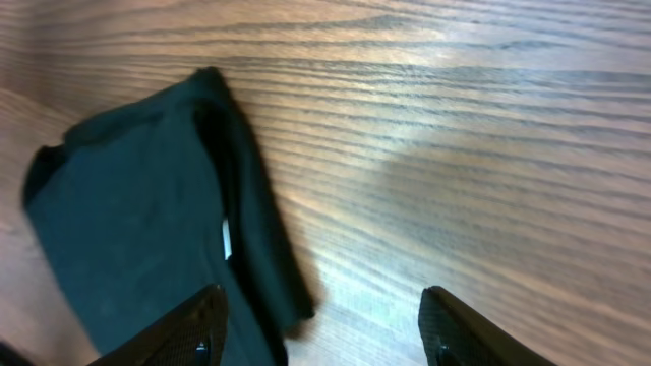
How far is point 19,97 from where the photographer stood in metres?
0.324

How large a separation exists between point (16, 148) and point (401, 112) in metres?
0.400

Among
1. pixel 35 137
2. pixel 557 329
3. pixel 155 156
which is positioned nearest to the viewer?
pixel 557 329

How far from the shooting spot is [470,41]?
0.561ft

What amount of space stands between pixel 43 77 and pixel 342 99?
295mm

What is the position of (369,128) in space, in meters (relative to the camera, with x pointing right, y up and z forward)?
(0.029, 0.032, 0.201)

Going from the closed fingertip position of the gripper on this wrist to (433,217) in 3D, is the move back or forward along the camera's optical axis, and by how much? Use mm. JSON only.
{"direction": "forward", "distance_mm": 103}

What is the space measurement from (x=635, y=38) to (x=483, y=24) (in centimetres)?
6.3

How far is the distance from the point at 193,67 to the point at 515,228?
0.235 metres

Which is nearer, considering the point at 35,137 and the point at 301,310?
the point at 301,310

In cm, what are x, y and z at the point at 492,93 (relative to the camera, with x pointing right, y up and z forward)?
(8.9, 4.7, 17.2)

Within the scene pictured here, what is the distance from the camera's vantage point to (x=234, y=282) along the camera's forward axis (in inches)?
8.97

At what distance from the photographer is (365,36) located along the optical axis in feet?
0.624

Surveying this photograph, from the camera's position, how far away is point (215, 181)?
0.218 m

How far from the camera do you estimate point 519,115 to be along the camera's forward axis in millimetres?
170

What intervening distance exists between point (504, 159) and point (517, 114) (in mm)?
24

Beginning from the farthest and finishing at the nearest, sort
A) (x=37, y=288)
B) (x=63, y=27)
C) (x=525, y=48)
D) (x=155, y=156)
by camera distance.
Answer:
1. (x=37, y=288)
2. (x=63, y=27)
3. (x=155, y=156)
4. (x=525, y=48)

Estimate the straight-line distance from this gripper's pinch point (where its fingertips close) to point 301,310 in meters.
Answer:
0.153

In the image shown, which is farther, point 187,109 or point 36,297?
point 36,297

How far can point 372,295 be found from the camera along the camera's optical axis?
22.5cm

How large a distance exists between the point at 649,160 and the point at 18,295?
615 millimetres

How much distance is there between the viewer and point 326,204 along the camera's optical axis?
0.732 ft

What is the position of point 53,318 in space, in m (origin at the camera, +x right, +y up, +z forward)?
(-0.324, -0.165, 0.394)

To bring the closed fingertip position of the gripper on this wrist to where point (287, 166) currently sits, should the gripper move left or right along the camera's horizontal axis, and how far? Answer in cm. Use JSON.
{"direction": "left", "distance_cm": 2.4}

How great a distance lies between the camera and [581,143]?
162 millimetres

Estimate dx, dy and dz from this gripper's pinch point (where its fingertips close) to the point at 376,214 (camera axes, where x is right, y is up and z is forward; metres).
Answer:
(0.035, 0.014, 0.116)

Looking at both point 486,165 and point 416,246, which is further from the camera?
point 416,246
